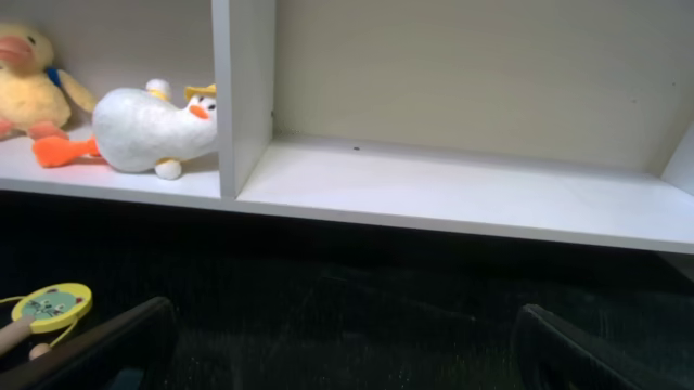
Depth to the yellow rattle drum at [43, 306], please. It's about 27.5 cm away.
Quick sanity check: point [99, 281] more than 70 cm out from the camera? No
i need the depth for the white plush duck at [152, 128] 29.7 cm.
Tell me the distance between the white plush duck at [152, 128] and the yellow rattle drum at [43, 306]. 16.2 cm or so.
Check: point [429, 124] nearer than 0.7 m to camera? Yes
